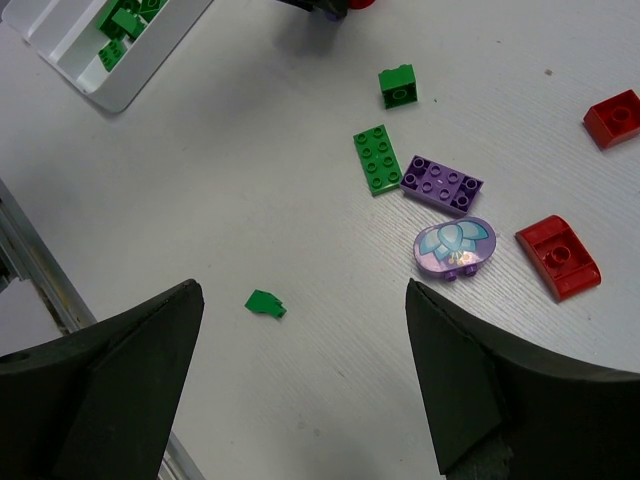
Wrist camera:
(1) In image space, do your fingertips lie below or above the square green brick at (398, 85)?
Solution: below
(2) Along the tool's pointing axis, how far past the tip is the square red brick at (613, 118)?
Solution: approximately 18.9 cm
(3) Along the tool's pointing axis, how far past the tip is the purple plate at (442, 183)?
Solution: approximately 17.2 cm
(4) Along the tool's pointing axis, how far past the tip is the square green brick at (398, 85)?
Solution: approximately 25.6 cm
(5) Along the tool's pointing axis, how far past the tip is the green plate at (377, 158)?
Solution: approximately 21.4 cm
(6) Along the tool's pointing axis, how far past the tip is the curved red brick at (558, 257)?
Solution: approximately 10.2 cm
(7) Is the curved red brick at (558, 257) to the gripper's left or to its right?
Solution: right
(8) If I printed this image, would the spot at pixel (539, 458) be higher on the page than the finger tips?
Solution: no
